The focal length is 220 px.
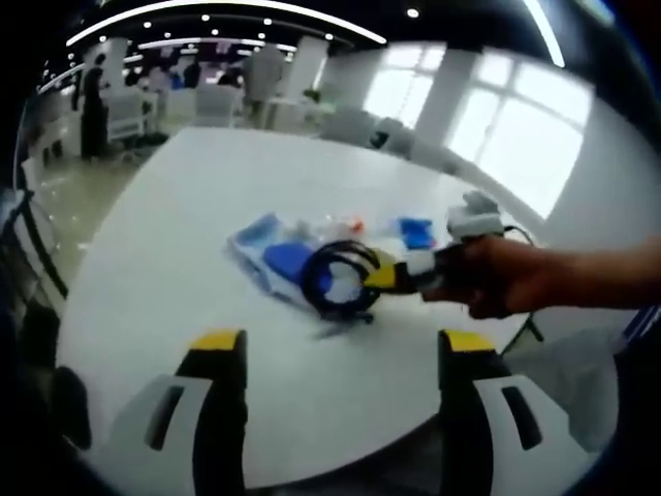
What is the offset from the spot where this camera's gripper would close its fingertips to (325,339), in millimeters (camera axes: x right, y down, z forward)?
(-14, 66, 122)

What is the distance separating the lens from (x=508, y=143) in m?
1.740

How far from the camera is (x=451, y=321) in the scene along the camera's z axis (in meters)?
0.329

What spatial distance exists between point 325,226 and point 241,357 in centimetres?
29.5

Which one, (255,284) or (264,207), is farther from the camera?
(264,207)

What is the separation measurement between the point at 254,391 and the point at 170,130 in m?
3.873

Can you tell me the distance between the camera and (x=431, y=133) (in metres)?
2.685

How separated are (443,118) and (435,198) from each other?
7.991 ft

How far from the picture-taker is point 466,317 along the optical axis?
1.141ft

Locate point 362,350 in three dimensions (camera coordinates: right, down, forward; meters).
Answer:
(0.028, 0.134, 0.248)

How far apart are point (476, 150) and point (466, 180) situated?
417 mm

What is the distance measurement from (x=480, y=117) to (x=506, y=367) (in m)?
3.010

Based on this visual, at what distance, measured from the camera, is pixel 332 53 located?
4284 mm

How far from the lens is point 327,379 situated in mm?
205

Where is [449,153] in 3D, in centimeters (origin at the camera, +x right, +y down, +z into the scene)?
(146.2, -117.7, 247.6)

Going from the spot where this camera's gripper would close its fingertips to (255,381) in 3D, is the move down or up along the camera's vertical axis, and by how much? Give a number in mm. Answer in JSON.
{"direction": "down", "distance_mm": 90}

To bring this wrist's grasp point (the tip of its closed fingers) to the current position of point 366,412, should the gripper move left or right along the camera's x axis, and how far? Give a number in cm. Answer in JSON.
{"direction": "right", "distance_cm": 3.1}

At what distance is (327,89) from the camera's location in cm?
478.9

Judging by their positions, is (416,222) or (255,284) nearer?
(255,284)

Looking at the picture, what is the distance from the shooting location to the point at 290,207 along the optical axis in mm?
454

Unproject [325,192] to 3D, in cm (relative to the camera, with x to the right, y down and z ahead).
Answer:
(-3.5, -13.0, 56.6)

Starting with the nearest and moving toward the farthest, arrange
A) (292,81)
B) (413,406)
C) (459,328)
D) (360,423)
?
(360,423), (413,406), (459,328), (292,81)

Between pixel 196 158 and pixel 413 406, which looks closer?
pixel 413 406

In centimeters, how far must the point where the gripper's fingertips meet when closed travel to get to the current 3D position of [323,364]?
12.9

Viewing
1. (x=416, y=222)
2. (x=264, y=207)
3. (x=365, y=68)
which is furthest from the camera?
(x=365, y=68)

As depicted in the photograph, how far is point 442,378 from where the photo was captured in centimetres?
8.2

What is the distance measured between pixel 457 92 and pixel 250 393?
3426 millimetres
